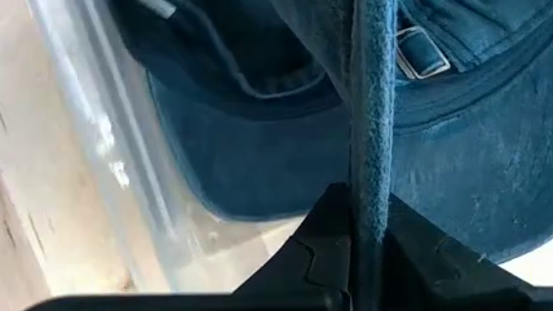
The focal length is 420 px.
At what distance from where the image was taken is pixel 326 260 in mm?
67

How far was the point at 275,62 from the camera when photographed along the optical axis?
11.35 inches

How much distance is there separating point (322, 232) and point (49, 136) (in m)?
0.252

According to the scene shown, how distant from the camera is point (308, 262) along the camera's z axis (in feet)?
0.220

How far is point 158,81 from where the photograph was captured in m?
0.266

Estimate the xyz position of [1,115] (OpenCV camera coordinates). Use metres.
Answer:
(-0.165, -0.025, 0.273)

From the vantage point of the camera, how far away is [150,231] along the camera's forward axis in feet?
0.966

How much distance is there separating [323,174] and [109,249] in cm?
15.0

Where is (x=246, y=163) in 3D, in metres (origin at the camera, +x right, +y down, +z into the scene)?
(-0.020, 0.005, 0.291)

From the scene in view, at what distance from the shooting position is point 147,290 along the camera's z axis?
0.966 feet

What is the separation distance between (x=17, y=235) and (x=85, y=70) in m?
0.109

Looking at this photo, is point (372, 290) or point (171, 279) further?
point (171, 279)

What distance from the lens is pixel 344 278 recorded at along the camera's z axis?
0.064 m

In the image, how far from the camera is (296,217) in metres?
0.319

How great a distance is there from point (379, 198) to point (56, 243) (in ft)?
0.847

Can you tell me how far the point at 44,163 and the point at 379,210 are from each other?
25.6 centimetres

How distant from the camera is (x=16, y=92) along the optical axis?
274 mm

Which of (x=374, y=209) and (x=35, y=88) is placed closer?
(x=374, y=209)

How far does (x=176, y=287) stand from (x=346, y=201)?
9.31 inches

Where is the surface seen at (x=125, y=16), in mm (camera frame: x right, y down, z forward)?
(-88, -83, 256)
